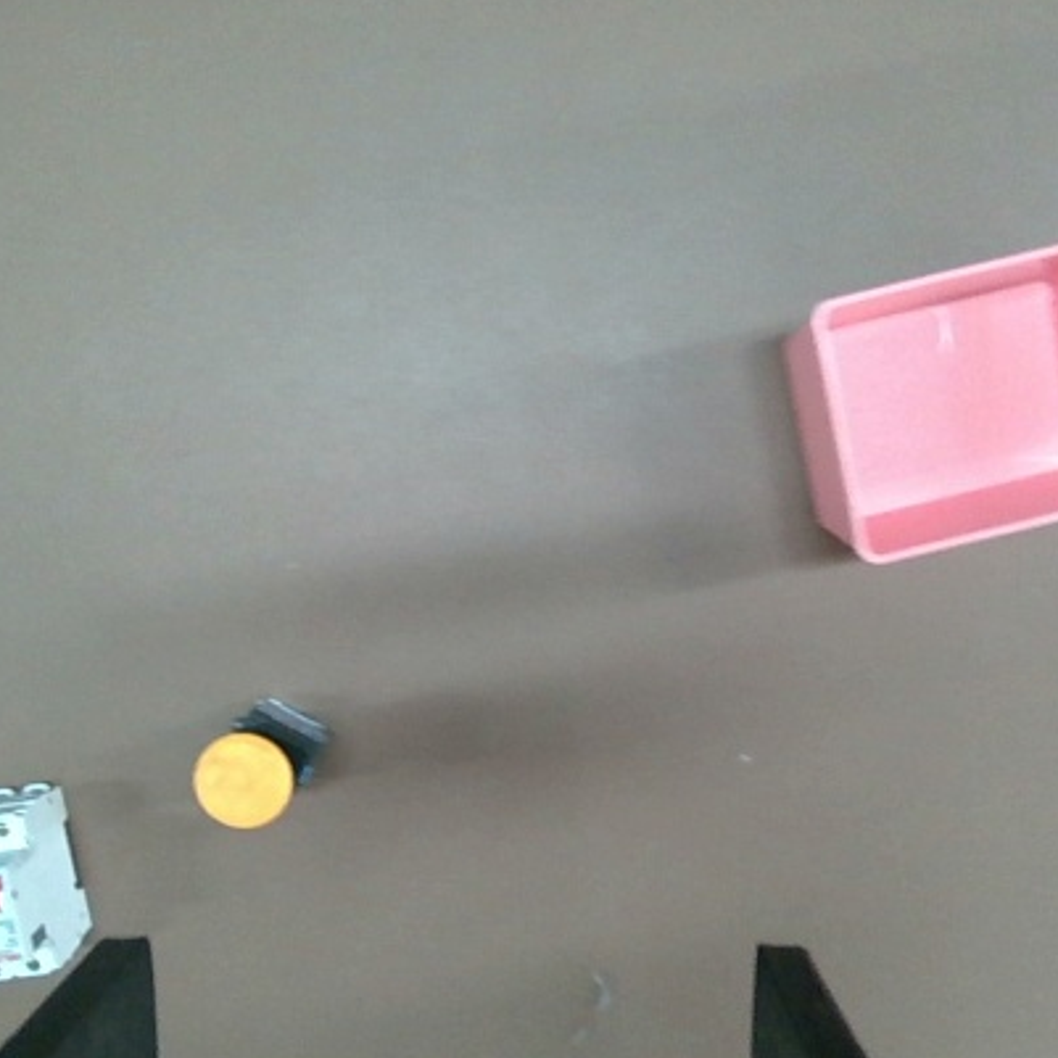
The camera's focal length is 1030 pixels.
Q1. To avoid crossing, the arm entering from the image's right edge should take which object, the white breaker or the yellow button at (241,779)?
[A] the white breaker
[B] the yellow button
A1. [B] the yellow button

Q2. Pushing the white breaker rightward: does that bring it nearer the image centre?
[A] yes
[B] no
A2. [A] yes

Q3. Would a sleeve tailored to the yellow button at (241,779) be too loose on the white breaker?
[A] no
[B] yes
A3. [A] no

Q4. If the arm's fingers were set just wide enough for the white breaker, would they be too wide for the yellow button at (241,779)?
[A] no
[B] yes
A4. [B] yes

Q5. In normalised coordinates running from -1 at the left edge to +1 at the right edge, is the yellow button at (241,779)'s horizontal coordinate negative or positive?
[A] positive
[B] negative
A5. [B] negative

